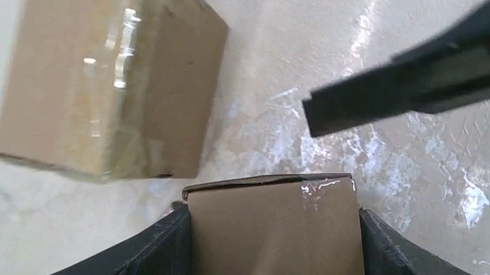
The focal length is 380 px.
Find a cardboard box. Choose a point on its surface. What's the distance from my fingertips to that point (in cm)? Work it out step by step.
Where the fingertips would meet: at (278, 216), depth ~ 14.8 cm
Cardboard box: at (120, 46), depth ~ 16.6 cm
Ahead = object depth - fingertip depth = 16.6 - 14.8 = 1.8 cm
Right of the fingertips ~ -7.1 cm
Down from the fingertips ~ -7.3 cm
Total distance = sqrt(ahead**2 + right**2 + down**2) = sqrt(1.8**2 + (-7.1)**2 + (-7.3)**2) = 10.3 cm
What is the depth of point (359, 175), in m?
0.24
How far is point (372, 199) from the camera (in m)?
0.24
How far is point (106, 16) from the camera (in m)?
0.17
